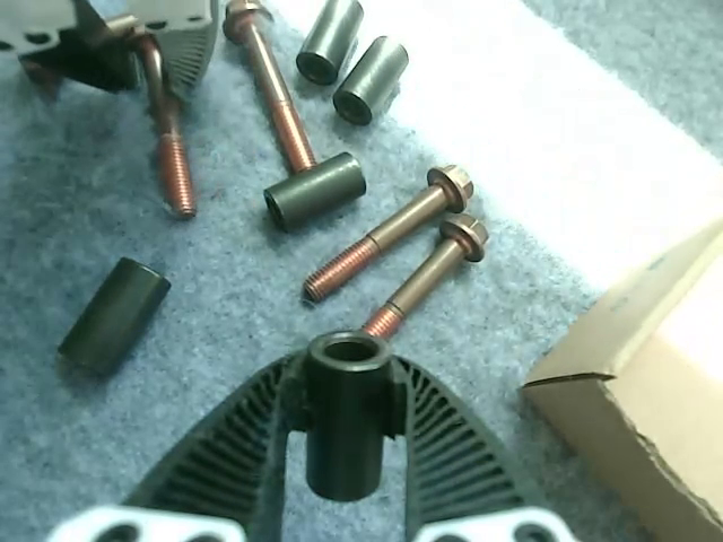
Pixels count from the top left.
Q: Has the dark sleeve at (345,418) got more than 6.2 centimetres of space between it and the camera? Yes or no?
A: Yes
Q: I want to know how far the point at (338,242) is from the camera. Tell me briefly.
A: Approximately 19.1 centimetres.
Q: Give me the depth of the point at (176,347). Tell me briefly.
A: Looks like 16.9 centimetres.
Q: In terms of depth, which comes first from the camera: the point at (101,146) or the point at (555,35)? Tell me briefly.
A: Looks like the point at (101,146).
